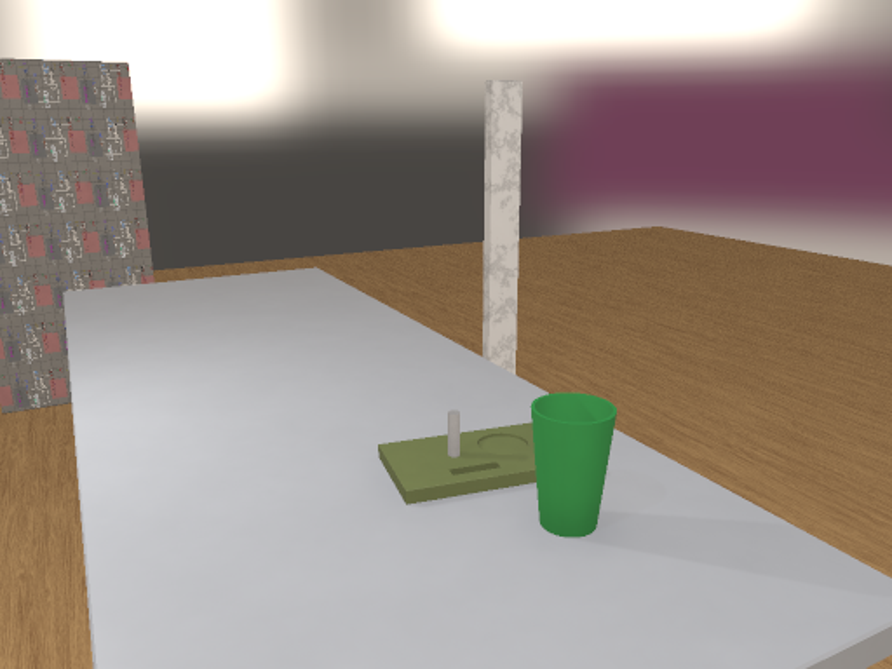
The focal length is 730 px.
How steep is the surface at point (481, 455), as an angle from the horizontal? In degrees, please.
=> ~5°
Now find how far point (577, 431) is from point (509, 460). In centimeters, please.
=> ~15.5 centimetres
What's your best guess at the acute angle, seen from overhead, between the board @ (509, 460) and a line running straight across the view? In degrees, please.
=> ~19°
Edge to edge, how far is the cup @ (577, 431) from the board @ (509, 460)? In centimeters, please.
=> ~4.8 centimetres
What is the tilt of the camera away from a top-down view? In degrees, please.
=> ~74°
